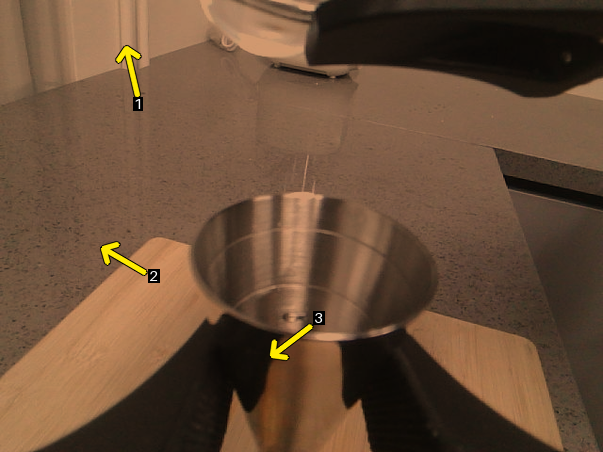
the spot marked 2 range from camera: 36.1 cm
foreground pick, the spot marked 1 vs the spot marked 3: the spot marked 3
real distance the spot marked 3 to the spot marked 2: 32.0 cm
